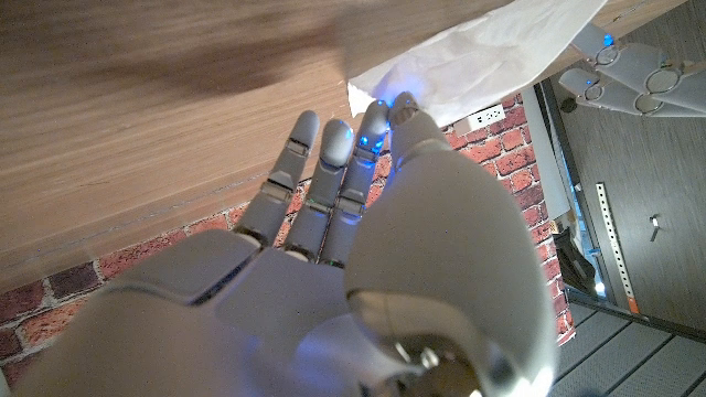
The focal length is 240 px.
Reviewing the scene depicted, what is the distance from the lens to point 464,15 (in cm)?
17.7

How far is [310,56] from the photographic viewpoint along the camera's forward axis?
151 mm

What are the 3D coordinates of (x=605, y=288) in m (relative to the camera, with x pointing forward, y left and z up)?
(1.820, -1.837, -0.558)

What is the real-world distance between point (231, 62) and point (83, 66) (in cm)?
5.6

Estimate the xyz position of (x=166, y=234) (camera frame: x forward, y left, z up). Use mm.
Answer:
(606, 474, -62)

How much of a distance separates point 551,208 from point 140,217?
2.25 metres

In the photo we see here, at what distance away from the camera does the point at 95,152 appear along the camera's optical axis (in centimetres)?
15.9

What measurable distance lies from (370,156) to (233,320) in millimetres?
101

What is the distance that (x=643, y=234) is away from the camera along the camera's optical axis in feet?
5.00

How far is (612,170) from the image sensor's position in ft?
5.09

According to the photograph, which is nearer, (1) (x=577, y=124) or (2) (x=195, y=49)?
(2) (x=195, y=49)

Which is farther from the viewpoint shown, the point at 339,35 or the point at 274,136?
the point at 274,136

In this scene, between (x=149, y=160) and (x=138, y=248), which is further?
(x=138, y=248)

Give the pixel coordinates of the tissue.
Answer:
(498, 44)

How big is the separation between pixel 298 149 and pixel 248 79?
60mm

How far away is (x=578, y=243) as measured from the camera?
188.0cm

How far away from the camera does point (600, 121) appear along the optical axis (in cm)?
152.6

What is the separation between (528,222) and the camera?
90.7cm
